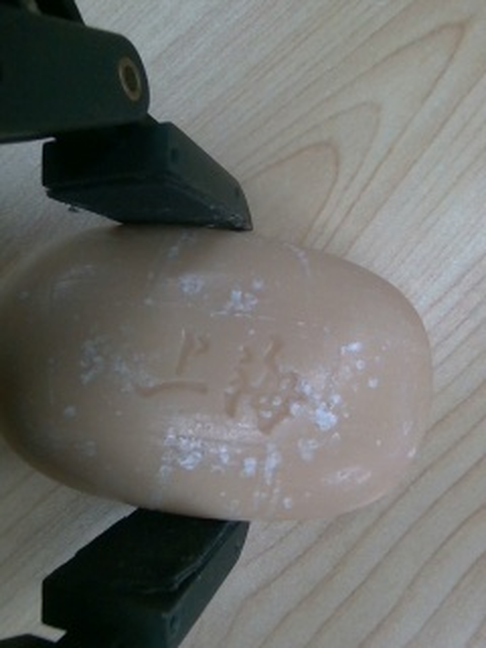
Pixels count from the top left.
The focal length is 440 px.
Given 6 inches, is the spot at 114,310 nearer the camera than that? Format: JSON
{"estimate": true}
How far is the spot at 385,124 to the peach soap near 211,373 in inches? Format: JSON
{"estimate_in": 3.2}
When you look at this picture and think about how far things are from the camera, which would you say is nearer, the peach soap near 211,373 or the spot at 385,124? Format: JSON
{"estimate": "peach soap near 211,373"}
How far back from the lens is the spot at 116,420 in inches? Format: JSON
{"estimate_in": 2.7}
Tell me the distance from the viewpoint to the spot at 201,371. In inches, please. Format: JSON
{"estimate_in": 2.7}
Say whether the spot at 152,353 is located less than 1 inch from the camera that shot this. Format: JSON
{"estimate": false}
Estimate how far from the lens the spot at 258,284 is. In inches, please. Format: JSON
{"estimate_in": 2.9}
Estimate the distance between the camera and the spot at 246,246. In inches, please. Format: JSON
{"estimate_in": 3.1}
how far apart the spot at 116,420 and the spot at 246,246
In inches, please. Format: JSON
{"estimate_in": 1.4}
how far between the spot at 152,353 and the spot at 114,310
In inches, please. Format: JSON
{"estimate_in": 0.4}
